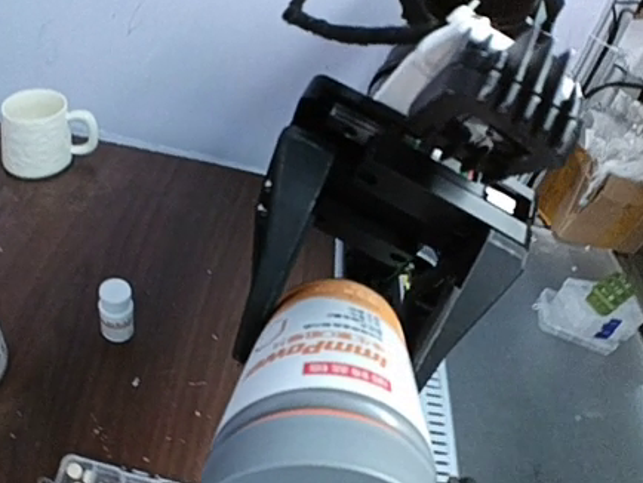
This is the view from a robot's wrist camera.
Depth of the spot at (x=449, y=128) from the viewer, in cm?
about 12.9 cm
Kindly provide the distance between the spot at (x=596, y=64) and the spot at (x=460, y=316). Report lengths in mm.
about 638 mm
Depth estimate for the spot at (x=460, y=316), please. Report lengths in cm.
about 16.9 cm
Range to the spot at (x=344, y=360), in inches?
about 4.3 in
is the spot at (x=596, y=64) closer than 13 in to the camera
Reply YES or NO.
NO
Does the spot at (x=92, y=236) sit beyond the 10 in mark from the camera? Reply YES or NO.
YES
